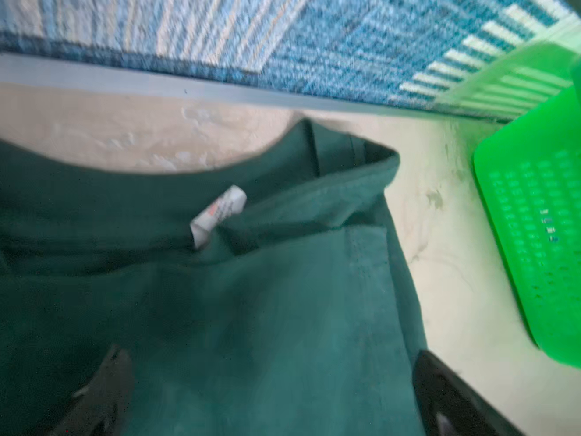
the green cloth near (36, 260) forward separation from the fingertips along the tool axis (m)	0.02
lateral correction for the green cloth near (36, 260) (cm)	8 left
